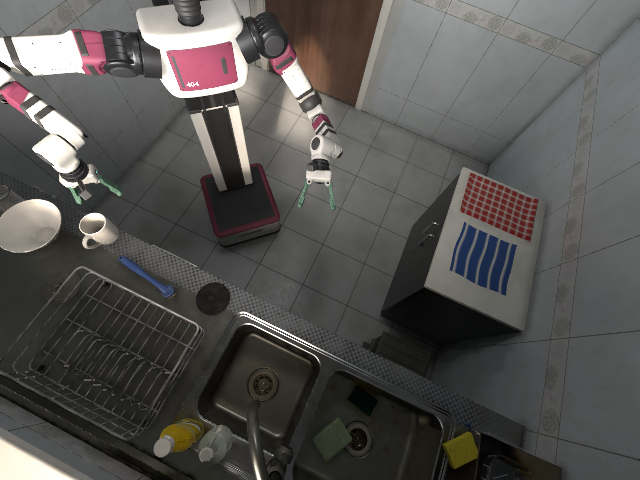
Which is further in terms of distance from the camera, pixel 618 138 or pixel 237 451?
pixel 618 138

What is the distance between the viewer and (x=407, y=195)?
2238 mm

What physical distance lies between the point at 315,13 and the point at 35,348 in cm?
225.5

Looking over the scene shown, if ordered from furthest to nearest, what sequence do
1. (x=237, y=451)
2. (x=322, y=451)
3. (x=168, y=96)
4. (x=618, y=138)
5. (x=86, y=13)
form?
(x=168, y=96)
(x=86, y=13)
(x=618, y=138)
(x=322, y=451)
(x=237, y=451)

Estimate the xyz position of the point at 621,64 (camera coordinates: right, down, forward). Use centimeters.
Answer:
(133.0, -77.4, 136.4)

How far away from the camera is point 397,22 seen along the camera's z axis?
6.031 ft

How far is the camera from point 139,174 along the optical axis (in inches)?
82.10

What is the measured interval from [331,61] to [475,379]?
2197 mm

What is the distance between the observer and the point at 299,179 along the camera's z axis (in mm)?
2197

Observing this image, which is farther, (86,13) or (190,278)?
(86,13)

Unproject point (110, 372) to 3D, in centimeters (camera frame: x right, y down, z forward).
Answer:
(-57.6, 36.4, 85.0)

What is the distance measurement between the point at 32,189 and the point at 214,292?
0.785 m

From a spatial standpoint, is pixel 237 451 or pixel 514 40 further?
pixel 514 40

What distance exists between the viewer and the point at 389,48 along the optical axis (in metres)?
1.987

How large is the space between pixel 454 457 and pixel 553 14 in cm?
199.0

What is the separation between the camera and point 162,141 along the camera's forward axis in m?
2.202

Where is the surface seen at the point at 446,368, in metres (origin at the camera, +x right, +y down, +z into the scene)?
(0.676, 0.687, 1.654)

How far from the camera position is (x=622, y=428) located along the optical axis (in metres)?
0.730

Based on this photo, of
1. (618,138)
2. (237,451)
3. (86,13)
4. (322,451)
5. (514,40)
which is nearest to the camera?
(237,451)

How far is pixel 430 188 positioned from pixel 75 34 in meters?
2.080

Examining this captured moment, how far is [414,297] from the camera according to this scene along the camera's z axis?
1384mm

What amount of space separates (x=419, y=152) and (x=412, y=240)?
0.894 metres

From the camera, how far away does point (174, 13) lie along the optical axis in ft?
2.776
